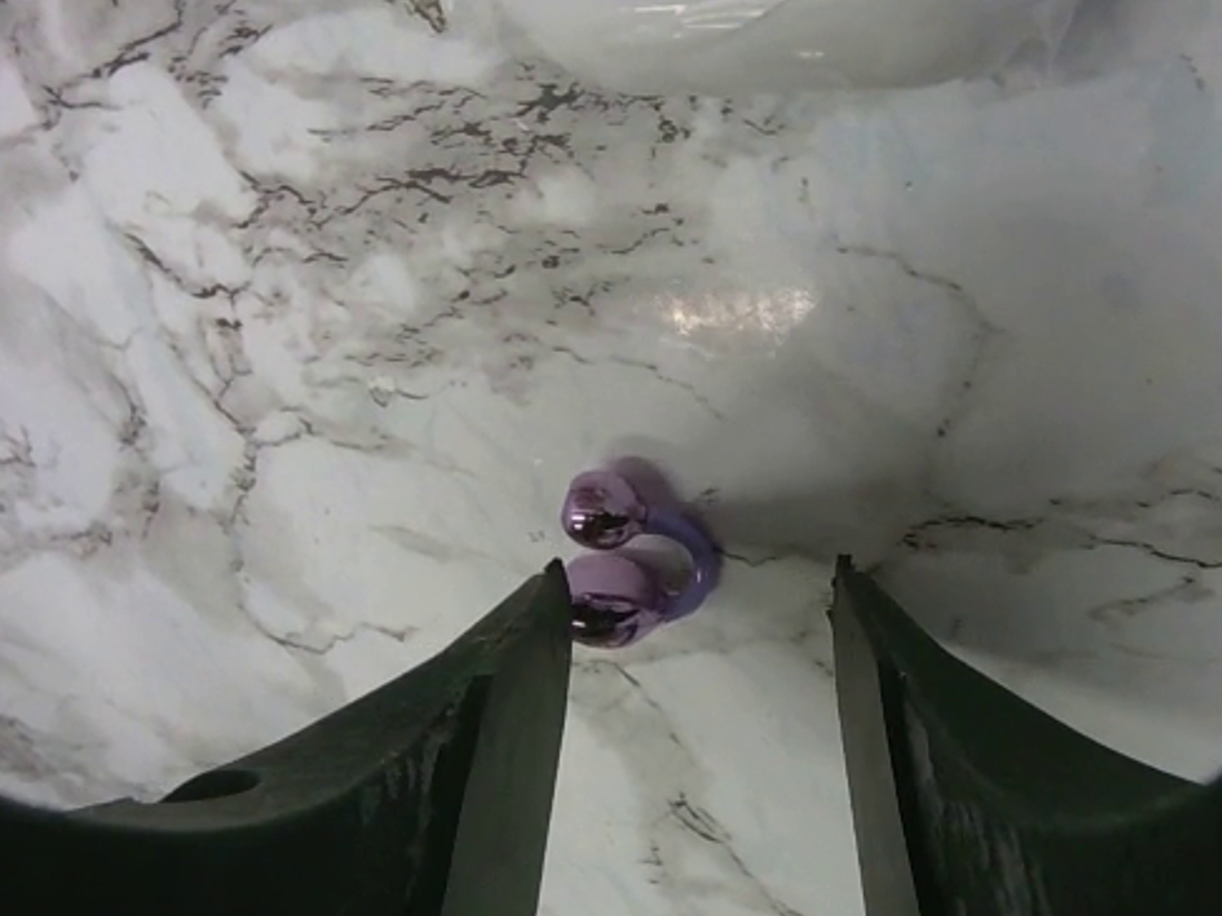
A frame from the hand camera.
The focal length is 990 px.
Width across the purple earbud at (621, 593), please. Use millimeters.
23 mm
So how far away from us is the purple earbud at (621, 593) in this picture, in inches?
6.0 in
